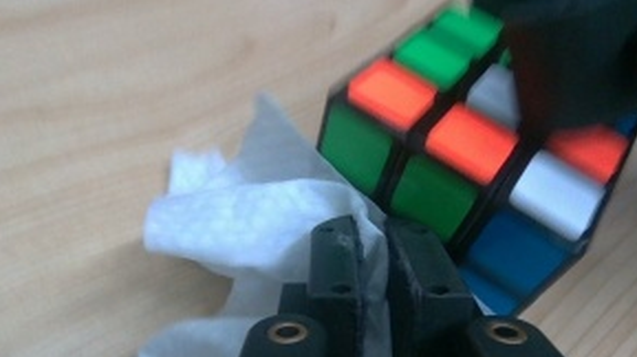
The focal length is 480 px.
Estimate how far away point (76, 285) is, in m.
0.121
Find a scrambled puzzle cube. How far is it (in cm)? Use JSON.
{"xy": [422, 142], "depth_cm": 9.4}
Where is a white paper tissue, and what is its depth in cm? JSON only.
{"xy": [234, 217], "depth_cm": 9.3}
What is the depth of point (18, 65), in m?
0.161
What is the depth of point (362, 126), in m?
0.100
